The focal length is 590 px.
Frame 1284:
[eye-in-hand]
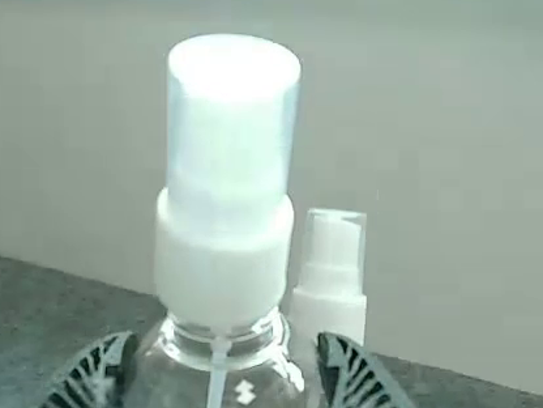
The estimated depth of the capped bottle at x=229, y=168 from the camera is 8.4 centimetres.
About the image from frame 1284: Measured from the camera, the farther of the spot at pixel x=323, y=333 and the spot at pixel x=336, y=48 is the spot at pixel x=336, y=48.
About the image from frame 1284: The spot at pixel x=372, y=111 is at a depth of 34.4 centimetres.
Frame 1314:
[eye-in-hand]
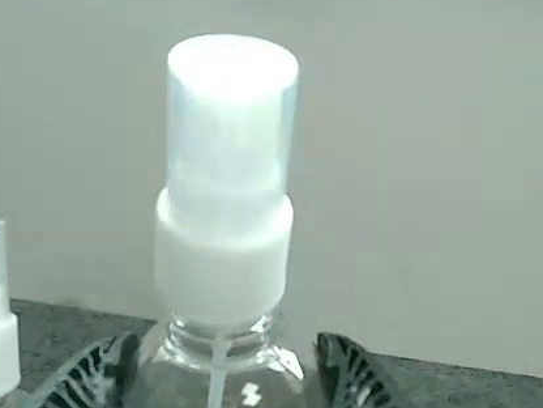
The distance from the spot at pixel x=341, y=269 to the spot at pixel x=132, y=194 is 12.6 centimetres.
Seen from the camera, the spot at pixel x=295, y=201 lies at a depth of 32.1 centimetres.
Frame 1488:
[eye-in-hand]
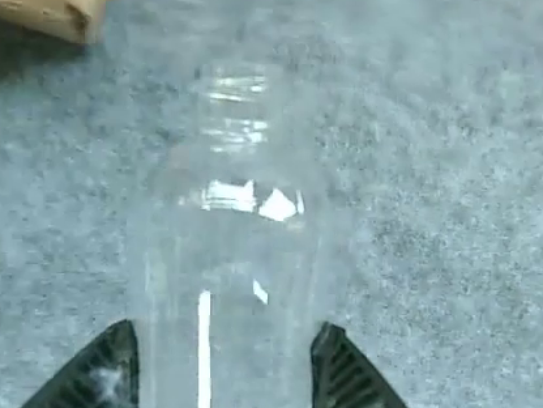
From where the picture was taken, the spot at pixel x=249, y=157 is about 20.1 centimetres away.
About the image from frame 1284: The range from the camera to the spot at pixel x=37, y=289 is 42.8 centimetres.
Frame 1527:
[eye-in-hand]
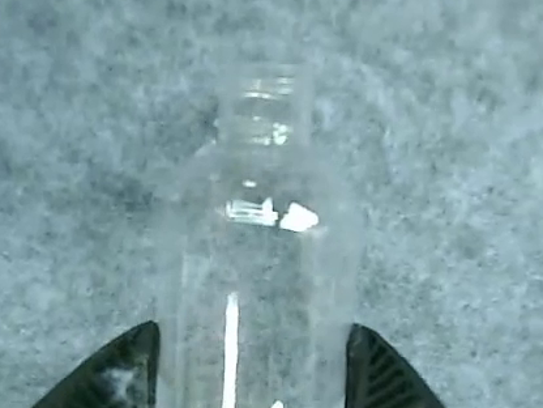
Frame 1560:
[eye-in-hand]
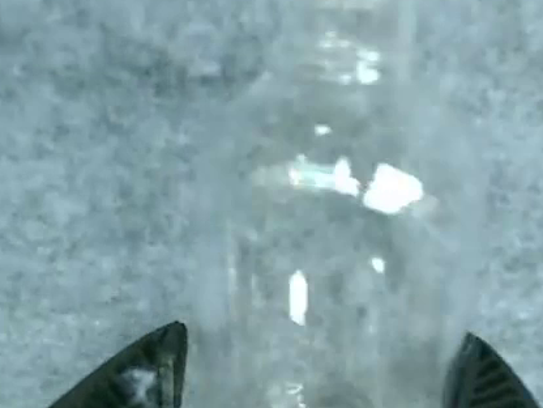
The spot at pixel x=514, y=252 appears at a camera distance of 11.1 centimetres.
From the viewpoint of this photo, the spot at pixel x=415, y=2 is 9.5 centimetres away.
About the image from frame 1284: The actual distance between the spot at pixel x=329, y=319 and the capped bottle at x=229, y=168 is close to 9.1 centimetres.
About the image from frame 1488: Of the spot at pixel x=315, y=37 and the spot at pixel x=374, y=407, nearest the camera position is the spot at pixel x=374, y=407.
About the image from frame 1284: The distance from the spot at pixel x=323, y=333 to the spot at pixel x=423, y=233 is 24.5 centimetres.
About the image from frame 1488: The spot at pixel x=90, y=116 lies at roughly 19.7 centimetres from the camera.
